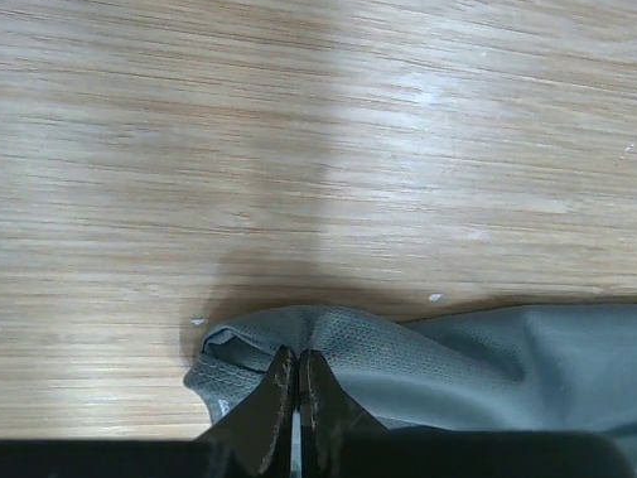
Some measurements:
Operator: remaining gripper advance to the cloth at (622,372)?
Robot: about 3 centimetres
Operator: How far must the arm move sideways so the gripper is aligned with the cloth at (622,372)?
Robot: 15 centimetres right
